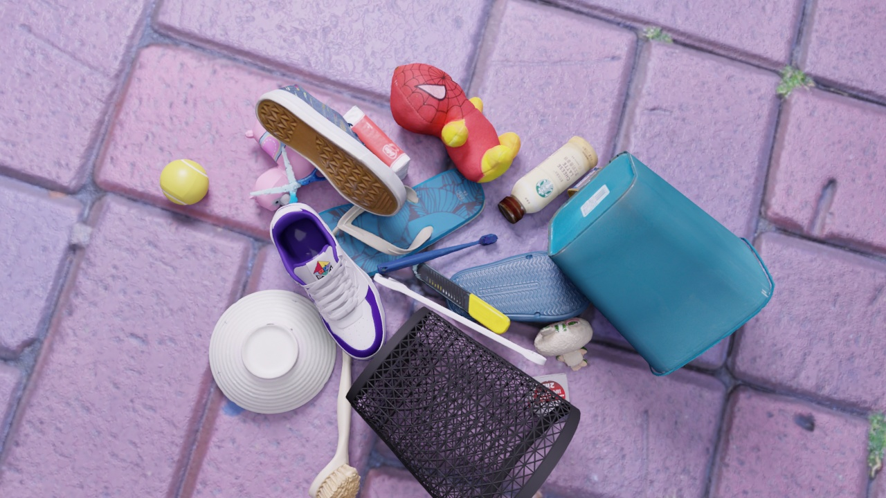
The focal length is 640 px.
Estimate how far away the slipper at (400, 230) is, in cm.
93.0
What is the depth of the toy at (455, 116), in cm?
92.3
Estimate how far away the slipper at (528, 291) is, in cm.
93.5
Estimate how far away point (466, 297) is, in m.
0.90
